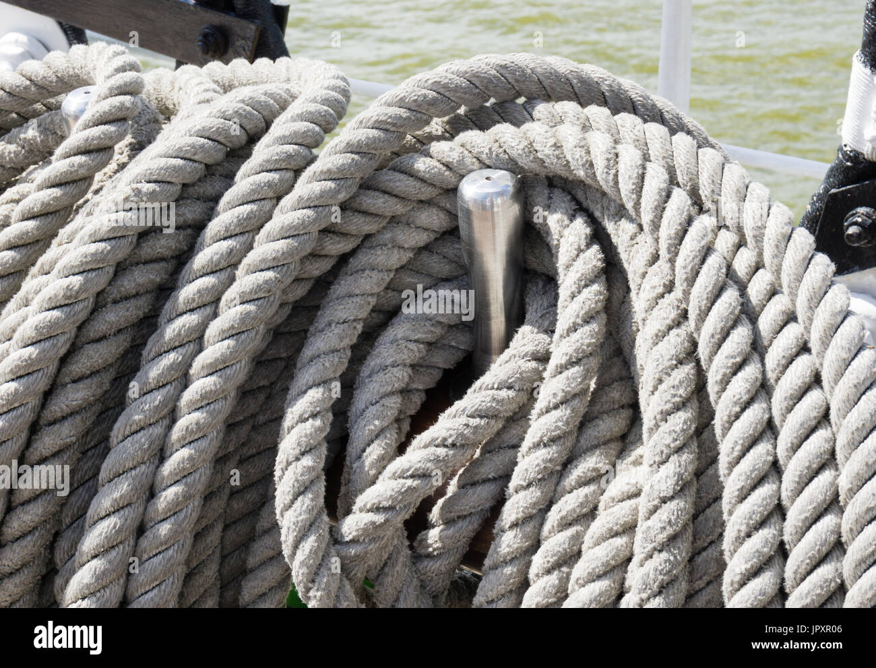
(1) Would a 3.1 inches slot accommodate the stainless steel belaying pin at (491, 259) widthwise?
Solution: Yep
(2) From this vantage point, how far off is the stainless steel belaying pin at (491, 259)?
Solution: 37.5 inches
